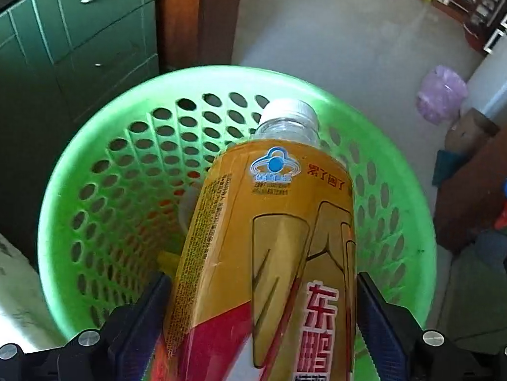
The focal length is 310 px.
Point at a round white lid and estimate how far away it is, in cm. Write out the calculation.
Location: (290, 109)
Opposite edges: (263, 110), (316, 115)
Span in pixels = sqrt((316 - 263)**2 + (115 - 110)**2) = 53 px
Real span ~ 2.6 cm
Distance = focal length * real span / span in pixels = 310 * 2.6 / 53 = 15.2 cm
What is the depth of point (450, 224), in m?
1.000
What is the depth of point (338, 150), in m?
0.267
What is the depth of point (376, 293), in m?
0.097
